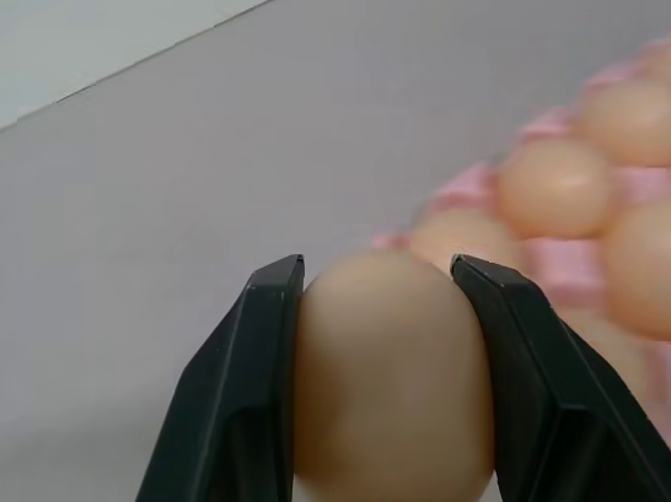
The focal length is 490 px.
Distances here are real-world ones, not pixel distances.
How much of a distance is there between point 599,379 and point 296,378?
4.3 centimetres

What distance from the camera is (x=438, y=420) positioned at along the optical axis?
0.238 ft

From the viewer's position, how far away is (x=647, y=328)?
135 millimetres

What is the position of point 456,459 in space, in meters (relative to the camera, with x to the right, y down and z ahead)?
(0.018, 0.031, 0.073)

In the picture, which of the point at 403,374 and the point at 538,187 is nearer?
the point at 403,374

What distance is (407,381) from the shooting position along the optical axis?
7.4cm

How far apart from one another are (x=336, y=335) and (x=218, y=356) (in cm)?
1.9

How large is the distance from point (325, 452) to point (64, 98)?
22.9cm

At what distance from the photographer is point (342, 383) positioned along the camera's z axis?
0.074m

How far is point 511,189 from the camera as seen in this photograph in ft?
0.501

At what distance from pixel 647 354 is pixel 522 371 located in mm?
90

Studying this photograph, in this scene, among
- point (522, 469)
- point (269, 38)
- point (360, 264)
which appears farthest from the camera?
point (269, 38)

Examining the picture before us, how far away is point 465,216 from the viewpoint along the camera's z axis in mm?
156

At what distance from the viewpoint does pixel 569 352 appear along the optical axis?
0.067 metres

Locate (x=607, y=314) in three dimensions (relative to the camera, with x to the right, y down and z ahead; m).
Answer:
(0.079, 0.018, 0.140)

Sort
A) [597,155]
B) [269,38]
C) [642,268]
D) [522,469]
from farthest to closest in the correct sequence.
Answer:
[269,38] → [597,155] → [642,268] → [522,469]

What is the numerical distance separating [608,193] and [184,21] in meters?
0.232

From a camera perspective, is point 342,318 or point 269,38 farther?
point 269,38

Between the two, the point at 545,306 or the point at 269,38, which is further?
the point at 269,38

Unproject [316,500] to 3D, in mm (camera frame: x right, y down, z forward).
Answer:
(-3, 39, 76)

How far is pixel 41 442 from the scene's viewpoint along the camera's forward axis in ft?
0.480

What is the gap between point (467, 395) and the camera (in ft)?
0.244
